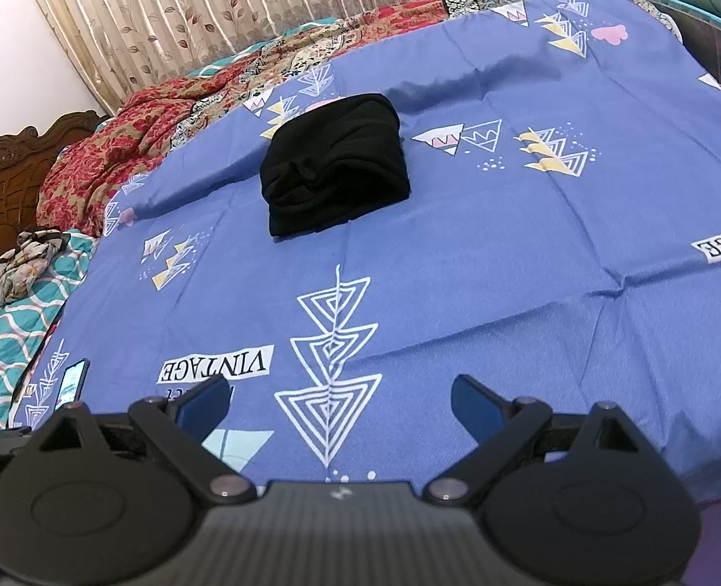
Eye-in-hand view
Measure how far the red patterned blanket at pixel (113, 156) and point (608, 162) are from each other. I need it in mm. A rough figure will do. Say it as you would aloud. One thousand one hundred seventy-eight millimetres
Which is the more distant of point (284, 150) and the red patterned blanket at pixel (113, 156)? The red patterned blanket at pixel (113, 156)
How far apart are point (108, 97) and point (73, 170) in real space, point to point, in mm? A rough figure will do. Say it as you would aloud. Six hundred sixty-nine millimetres
